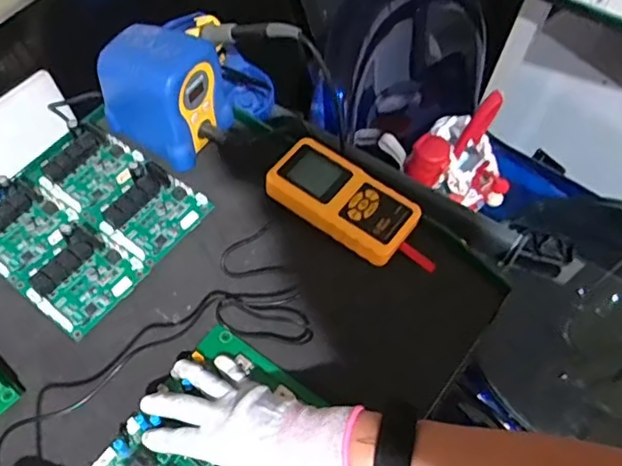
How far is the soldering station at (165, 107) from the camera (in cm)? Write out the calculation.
Endpoints: (174, 27), (175, 172)
Actual span ≈ 14.6 cm
Span in the image = √((175 - 174)² + (172 - 27)²) = 145 px
Focal length ≈ 560 px
Depth = focal length × actual span / span in the image = 560 × 14.6 / 145 = 56.4 cm
